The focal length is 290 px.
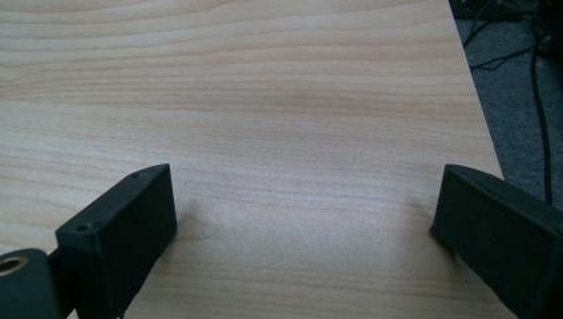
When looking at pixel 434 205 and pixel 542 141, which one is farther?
pixel 542 141

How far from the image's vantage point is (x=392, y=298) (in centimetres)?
9.3

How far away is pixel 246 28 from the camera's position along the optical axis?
147 millimetres

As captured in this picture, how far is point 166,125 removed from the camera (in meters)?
0.121

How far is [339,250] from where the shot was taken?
99 mm

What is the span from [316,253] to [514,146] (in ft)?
3.497

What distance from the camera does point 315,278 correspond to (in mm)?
96

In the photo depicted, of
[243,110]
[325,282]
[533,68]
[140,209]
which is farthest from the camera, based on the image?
[533,68]

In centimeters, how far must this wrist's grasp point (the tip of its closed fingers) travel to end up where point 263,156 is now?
1.9

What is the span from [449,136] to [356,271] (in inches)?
2.73

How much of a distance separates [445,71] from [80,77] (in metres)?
0.171

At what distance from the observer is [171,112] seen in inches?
4.89

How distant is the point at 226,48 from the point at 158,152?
0.202ft

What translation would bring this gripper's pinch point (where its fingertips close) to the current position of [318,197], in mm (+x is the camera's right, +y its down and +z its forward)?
(5, 6, -4)

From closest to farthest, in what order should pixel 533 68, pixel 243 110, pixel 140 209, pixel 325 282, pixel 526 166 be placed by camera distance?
pixel 140 209 → pixel 325 282 → pixel 243 110 → pixel 526 166 → pixel 533 68

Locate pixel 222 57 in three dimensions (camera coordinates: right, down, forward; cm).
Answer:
(-2.8, -4.9, 13.8)

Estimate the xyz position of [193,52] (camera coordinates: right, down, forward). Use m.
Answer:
(-0.042, -0.052, 0.140)

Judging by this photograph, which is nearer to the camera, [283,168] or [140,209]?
[140,209]

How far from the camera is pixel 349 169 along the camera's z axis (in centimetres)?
11.3

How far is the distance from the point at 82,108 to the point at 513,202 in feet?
0.509

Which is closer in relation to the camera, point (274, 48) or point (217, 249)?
point (217, 249)

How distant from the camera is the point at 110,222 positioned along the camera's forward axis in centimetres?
6.0

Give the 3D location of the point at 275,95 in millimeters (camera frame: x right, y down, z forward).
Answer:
(-2, -29, 129)

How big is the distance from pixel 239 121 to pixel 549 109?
123.2cm

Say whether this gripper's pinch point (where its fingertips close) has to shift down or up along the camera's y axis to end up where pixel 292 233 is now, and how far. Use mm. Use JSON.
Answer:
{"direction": "down", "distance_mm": 18}

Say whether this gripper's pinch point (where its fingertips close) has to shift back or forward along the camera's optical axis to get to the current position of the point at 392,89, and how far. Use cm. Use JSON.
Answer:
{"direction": "forward", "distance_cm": 1.8}

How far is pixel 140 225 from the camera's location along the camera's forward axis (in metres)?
0.071
